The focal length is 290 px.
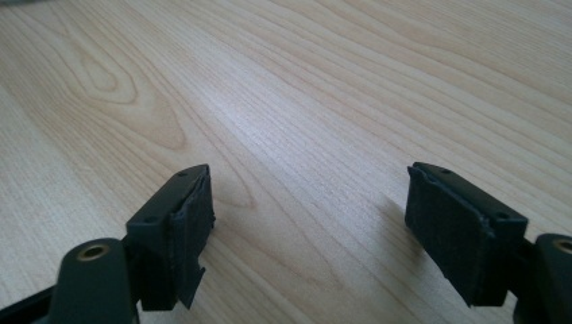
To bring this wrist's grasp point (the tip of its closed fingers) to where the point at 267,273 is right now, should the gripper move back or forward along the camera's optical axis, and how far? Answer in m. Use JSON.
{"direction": "back", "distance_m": 0.017}

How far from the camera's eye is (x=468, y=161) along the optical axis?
0.118 m

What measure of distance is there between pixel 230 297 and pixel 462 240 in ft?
0.222

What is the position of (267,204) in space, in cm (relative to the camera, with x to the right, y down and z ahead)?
(-0.6, 1.5, 10.8)

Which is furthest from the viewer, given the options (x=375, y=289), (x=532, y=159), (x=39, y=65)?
(x=39, y=65)

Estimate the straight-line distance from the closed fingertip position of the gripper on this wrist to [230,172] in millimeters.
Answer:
31

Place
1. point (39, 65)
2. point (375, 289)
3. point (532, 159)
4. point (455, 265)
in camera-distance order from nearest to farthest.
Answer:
point (455, 265)
point (375, 289)
point (532, 159)
point (39, 65)

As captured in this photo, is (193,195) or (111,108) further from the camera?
(111,108)

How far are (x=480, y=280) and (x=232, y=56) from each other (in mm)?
135

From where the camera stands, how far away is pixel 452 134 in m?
0.124

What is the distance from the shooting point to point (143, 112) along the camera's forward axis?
0.423 feet

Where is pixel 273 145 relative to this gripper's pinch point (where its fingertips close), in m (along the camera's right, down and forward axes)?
(-0.014, -0.016, 0.009)

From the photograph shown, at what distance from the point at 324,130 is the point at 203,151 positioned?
5.1cm

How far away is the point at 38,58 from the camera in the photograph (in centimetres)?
14.6

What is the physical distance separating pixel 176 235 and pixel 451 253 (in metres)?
0.066

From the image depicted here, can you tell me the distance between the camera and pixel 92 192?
0.110 m

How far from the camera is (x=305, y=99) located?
134 millimetres

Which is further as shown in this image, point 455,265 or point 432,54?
point 432,54

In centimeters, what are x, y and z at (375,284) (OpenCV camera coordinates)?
(2.9, 3.9, 9.4)

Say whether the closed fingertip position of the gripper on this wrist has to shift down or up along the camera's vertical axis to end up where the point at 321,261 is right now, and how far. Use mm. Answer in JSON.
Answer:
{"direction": "down", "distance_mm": 25}

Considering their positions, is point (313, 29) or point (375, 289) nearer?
point (375, 289)

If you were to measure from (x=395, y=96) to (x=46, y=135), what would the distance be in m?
0.154

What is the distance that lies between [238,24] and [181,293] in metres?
0.141

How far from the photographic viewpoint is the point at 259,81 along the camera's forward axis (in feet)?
0.456

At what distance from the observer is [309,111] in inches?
5.12

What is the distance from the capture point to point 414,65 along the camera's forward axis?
145 mm

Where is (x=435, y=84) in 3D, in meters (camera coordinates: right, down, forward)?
(0.072, -0.037, 0.139)
